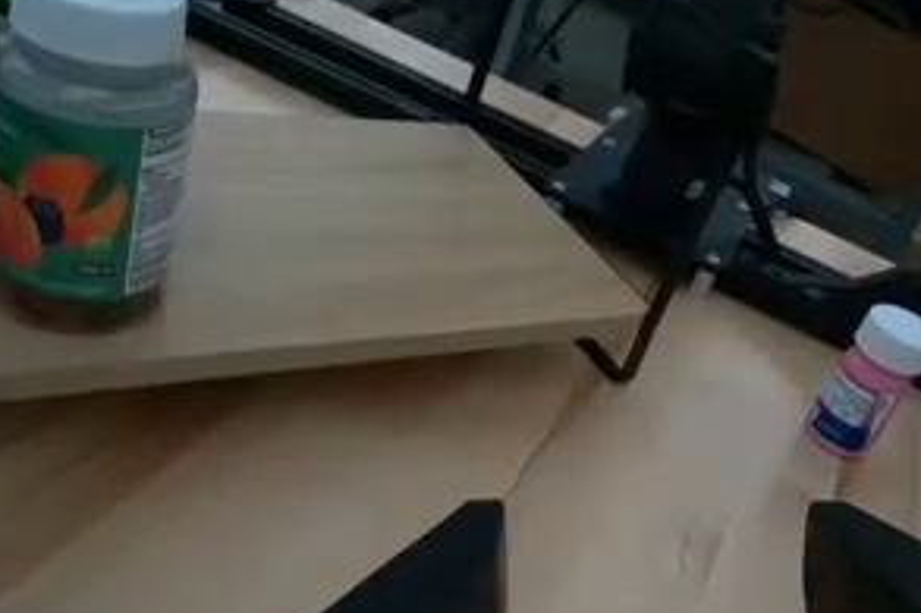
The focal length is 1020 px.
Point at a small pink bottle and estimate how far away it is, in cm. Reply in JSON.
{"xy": [887, 363], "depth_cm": 51.5}
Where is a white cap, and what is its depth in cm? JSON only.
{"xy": [99, 7], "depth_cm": 29.5}
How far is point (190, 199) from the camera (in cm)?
44.6
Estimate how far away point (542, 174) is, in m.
0.665
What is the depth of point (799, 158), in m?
2.406
